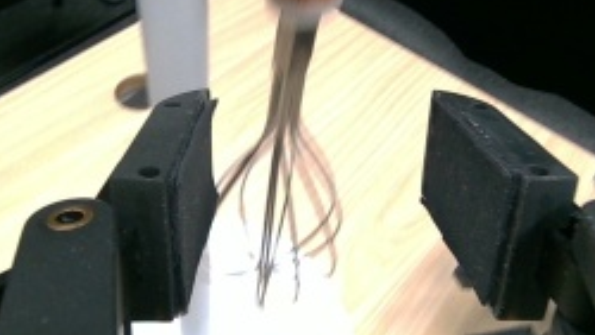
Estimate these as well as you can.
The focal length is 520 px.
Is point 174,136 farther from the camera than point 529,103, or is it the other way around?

point 529,103

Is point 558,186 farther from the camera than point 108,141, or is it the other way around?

point 108,141

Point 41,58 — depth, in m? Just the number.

1.37

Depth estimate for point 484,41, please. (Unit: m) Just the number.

1.45

